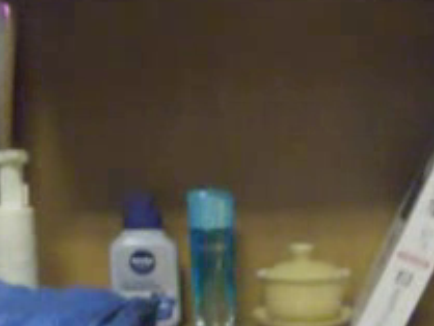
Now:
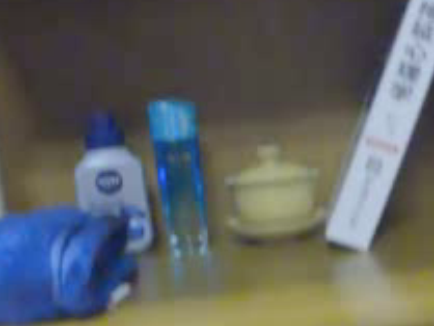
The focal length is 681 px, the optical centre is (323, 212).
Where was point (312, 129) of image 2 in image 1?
[347, 224]
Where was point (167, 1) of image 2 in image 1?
[217, 82]
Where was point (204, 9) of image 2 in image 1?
[253, 94]
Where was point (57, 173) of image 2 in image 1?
[92, 244]
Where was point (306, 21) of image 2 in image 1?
[353, 114]
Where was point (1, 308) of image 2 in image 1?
out of view
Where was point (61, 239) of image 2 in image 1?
out of view
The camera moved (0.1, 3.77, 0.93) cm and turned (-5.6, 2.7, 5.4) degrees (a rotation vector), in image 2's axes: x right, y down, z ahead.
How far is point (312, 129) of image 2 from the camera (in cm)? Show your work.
Same point in image 1: (347, 224)
Lens distortion: too large to triangulate
Depth by eye: about 65.6 cm
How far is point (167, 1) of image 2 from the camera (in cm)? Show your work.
Same point in image 1: (217, 82)
Lens distortion: too large to triangulate
Depth by eye: about 62.2 cm
